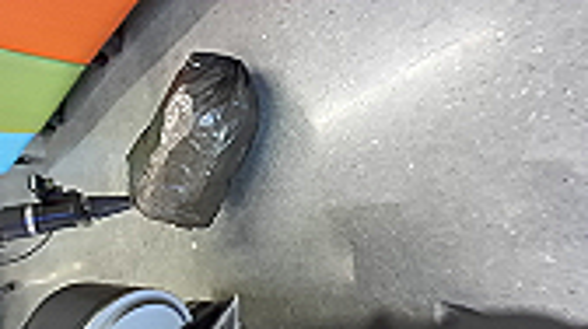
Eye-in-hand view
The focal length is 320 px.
Next: overall length of the shiny black plastic trash bag near (197, 145). Give it in m. Leave out the unit.
0.35
How wide should I open the fingers to get around the shiny black plastic trash bag near (197, 145)? Give it in m. Leave out the unit.
0.18
Please report the distance between the lens and the shiny black plastic trash bag near (197, 145). Give it in m. Leave out the unit.
0.59
